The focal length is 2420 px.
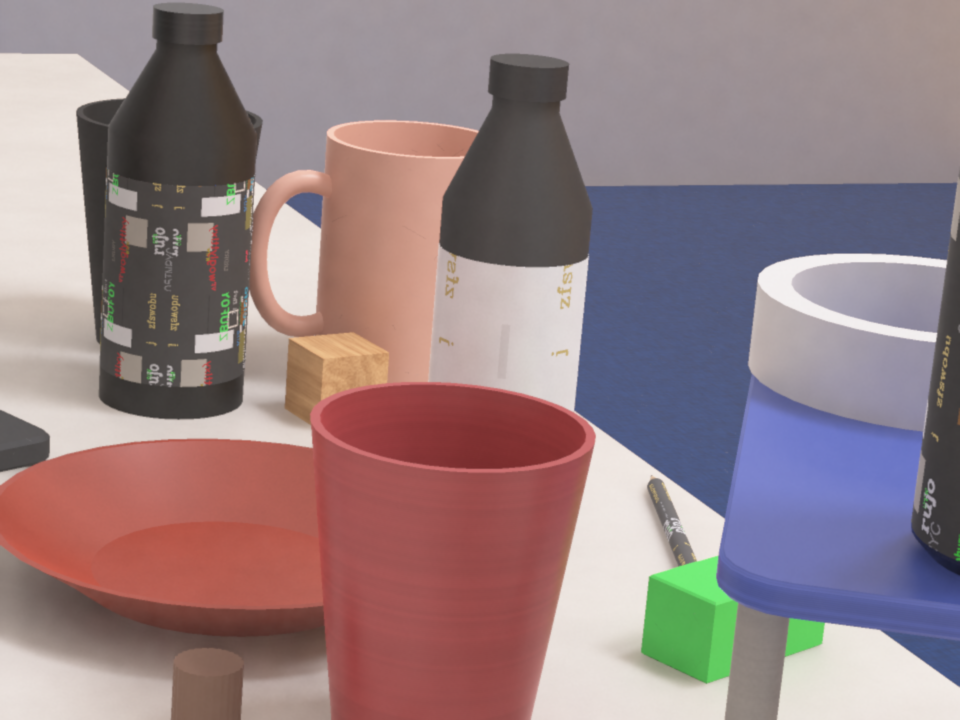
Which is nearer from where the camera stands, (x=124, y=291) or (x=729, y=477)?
(x=124, y=291)

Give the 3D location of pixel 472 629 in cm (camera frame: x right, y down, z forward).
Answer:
(-0.2, 7.9, 71.5)

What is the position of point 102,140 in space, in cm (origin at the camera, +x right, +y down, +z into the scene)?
(-17.1, -10.0, 110.0)

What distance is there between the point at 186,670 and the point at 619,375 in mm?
2974

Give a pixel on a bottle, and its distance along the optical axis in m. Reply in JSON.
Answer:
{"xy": [178, 229], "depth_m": 1.024}

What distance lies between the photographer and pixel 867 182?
17.184ft

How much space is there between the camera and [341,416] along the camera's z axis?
2.472ft

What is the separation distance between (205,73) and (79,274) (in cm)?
27.1

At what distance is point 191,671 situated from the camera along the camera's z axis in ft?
2.388

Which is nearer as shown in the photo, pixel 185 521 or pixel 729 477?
pixel 185 521

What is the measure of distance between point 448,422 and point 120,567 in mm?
161

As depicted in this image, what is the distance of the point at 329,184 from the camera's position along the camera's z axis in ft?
3.569

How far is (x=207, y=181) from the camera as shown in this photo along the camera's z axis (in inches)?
40.21

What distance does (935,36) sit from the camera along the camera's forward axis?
5.195 metres

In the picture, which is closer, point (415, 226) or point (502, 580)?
point (502, 580)

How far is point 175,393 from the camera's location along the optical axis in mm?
1045

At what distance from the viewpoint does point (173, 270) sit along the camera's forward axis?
1029 mm

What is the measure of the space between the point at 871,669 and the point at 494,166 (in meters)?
0.232
